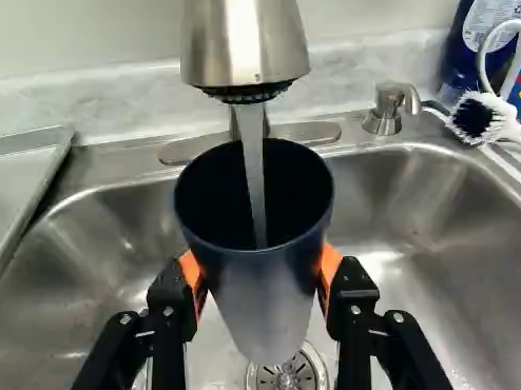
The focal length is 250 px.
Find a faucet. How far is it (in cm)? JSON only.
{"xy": [382, 120], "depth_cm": 35.4}
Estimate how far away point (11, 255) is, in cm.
24.5
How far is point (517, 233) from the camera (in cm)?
26.7
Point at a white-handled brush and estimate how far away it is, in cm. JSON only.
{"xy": [483, 118], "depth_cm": 29.7}
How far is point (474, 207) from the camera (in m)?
0.311
